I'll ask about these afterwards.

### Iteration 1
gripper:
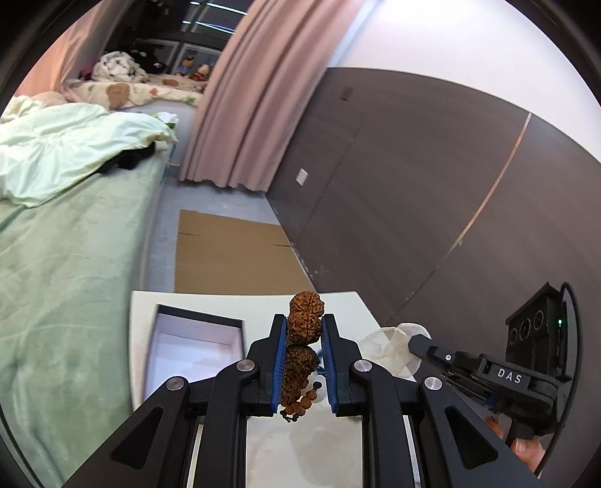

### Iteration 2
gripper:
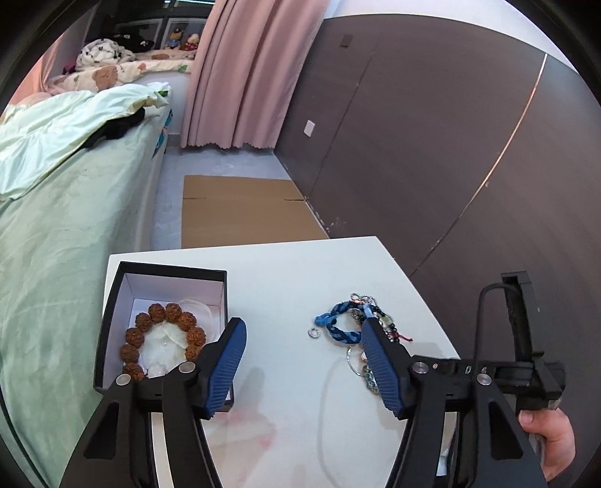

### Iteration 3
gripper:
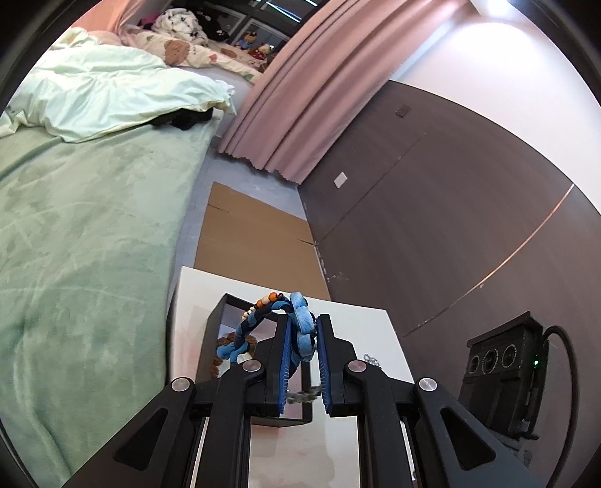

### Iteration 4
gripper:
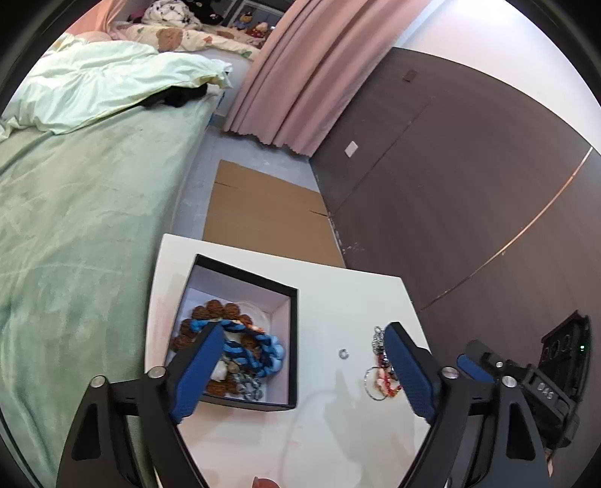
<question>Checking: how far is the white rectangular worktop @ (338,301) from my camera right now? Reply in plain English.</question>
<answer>Around 33.4 centimetres.</answer>
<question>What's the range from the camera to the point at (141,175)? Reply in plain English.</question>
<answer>I'd say 29.1 centimetres.</answer>
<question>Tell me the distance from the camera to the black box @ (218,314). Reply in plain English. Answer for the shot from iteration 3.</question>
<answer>About 20.8 centimetres from the camera.</answer>
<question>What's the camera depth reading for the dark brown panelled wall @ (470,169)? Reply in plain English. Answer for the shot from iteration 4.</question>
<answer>66.0 centimetres.</answer>
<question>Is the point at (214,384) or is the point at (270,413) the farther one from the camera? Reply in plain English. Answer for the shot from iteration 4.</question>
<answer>The farther one is the point at (270,413).</answer>
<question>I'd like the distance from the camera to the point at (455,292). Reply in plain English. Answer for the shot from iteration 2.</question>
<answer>Somewhere near 58.8 centimetres.</answer>
